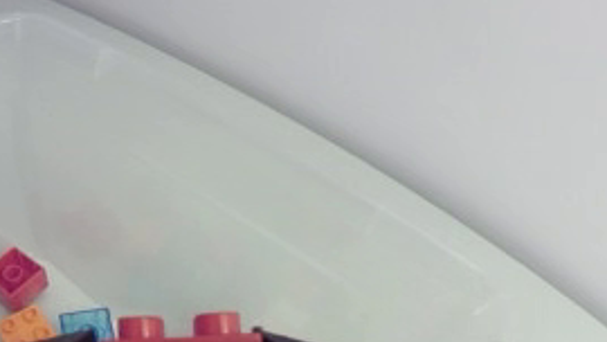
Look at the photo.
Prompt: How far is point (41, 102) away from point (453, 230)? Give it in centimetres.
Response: They're about 37.8 cm apart.

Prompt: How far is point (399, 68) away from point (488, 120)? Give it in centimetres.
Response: They're about 9.5 cm apart.

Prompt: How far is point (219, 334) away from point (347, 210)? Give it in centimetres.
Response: They're about 9.9 cm apart.

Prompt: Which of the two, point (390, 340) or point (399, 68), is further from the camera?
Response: Probably point (399, 68).

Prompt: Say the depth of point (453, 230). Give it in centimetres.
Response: About 47.9 cm.

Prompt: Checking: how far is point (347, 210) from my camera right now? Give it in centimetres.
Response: Roughly 20.4 cm.

